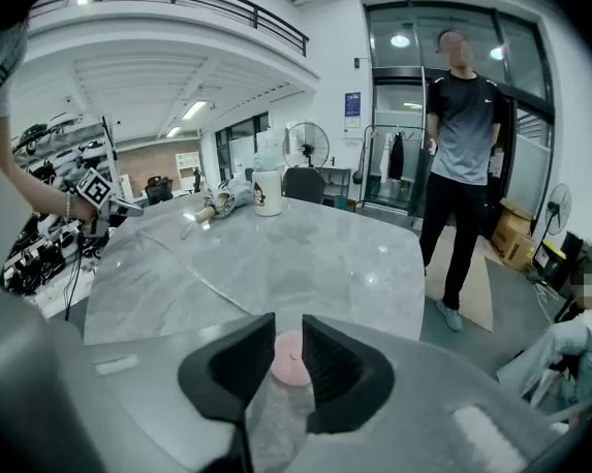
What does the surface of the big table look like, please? It is a smooth, shiny grey surface with a marble-like pattern.
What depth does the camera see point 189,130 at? 4.40 m
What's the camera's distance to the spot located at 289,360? 0.12 m
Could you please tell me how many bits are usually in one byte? Eight bits
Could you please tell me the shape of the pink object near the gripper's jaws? The pink object looks round.
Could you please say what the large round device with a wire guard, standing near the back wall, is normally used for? Moving air to cool people or a room
